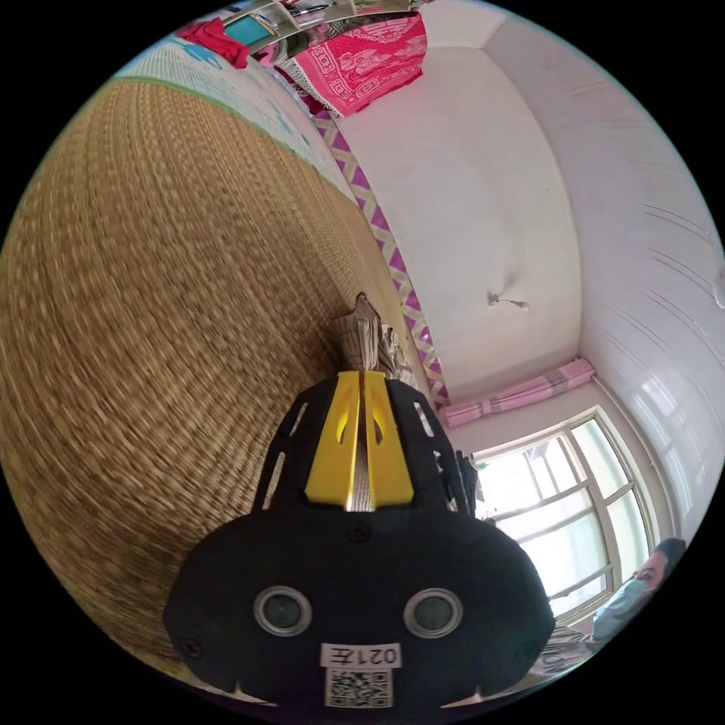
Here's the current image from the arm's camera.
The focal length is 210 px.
Give me the range from the camera to pixel (541, 382). Use centimeters. Reply in plain English.
Answer:
The camera is 278 centimeters from pixel (541, 382).
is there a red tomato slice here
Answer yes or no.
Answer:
No.
How far is pixel (361, 192) to pixel (473, 223), in centimeters? Reply in plain English.
Answer:
The distance is about 133 centimeters.
Find a white wall and give the pixel.
Answer:
(461, 226)
